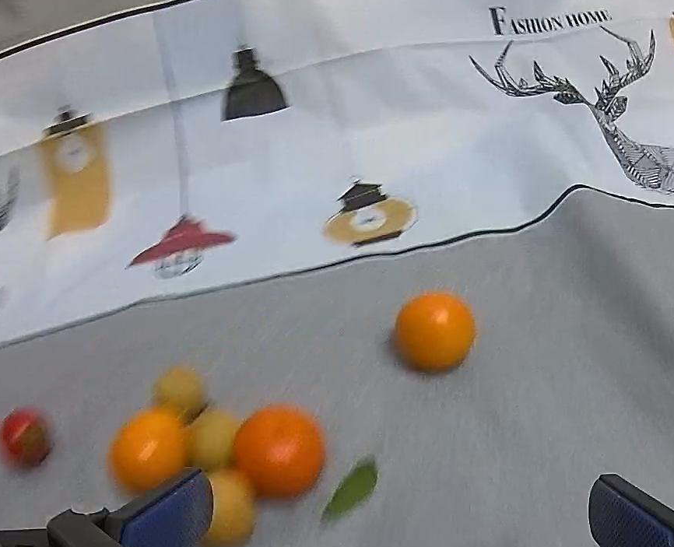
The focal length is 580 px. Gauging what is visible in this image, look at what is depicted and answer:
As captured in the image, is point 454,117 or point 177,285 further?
point 454,117

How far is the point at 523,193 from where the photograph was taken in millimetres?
393

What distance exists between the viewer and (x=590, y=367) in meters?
0.258

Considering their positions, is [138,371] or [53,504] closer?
[53,504]

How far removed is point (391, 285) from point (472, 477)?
14.2cm

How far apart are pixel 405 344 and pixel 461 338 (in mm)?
27

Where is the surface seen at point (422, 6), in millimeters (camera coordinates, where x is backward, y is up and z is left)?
(-498, 250, -72)

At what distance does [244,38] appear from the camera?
488mm

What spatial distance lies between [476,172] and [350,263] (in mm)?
135

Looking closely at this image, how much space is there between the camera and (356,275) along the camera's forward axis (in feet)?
1.170

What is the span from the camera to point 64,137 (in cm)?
47.3

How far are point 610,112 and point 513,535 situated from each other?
405 millimetres

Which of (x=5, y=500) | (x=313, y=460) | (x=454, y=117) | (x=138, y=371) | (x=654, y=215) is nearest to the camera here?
(x=313, y=460)

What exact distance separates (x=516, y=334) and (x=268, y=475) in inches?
5.79

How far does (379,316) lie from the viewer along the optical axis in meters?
0.322

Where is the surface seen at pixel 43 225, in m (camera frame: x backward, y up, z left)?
(-0.472, 0.048, 0.261)

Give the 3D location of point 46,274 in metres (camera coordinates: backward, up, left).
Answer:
(-0.424, 0.005, 0.232)

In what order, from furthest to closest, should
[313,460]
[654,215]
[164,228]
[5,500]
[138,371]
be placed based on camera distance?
[164,228]
[654,215]
[138,371]
[5,500]
[313,460]

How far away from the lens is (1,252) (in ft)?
1.494

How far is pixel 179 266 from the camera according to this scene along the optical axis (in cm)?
40.2

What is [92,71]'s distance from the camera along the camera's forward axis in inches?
18.26

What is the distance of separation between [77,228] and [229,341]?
0.227 m
